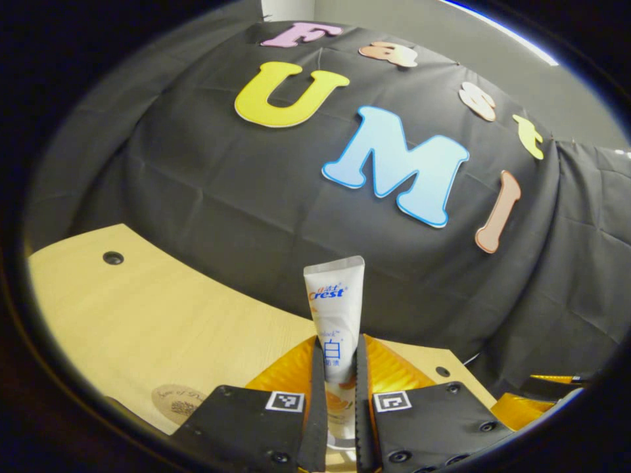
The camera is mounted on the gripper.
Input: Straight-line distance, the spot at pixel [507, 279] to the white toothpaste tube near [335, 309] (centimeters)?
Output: 97.0 centimeters
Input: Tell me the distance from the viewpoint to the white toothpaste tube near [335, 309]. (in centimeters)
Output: 10.6 centimeters
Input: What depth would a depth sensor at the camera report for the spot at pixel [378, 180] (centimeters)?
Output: 56.9 centimeters
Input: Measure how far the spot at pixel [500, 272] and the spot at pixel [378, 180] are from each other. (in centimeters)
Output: 68.3 centimeters
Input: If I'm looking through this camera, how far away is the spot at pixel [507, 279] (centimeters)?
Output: 59.8 centimeters
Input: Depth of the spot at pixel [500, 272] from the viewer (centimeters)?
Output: 59.4 centimeters
